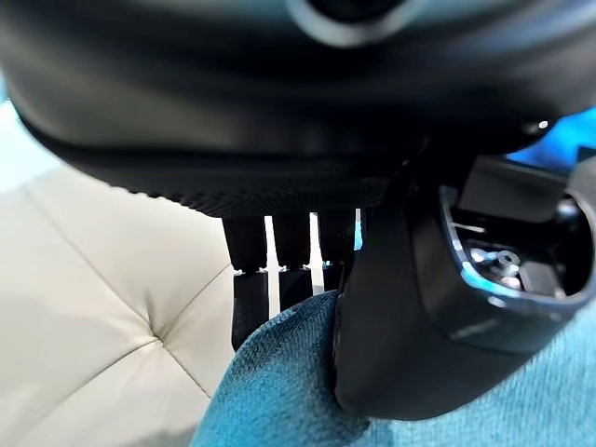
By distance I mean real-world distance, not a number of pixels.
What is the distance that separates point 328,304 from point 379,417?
0.100ft

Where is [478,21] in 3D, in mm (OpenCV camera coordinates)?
(22, -28, 37)

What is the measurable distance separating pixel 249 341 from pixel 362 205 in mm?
55

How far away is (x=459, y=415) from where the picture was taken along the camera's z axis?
0.214 ft

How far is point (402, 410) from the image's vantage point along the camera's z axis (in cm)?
6.2

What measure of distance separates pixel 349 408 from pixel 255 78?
7.4cm

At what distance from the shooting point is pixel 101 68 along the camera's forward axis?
4.3cm

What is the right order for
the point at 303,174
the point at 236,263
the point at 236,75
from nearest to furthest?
the point at 236,75 < the point at 303,174 < the point at 236,263

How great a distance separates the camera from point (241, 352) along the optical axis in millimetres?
80

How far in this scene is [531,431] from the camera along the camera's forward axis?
0.064 meters

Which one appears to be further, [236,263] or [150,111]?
[236,263]

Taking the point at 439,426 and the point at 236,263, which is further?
the point at 236,263

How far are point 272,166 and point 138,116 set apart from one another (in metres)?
0.025

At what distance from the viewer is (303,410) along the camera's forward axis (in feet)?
0.224

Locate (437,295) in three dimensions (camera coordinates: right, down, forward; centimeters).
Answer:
(2.0, 1.0, 4.6)

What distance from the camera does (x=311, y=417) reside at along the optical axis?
0.068m

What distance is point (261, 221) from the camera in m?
0.132

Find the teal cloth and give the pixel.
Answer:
(279, 392)
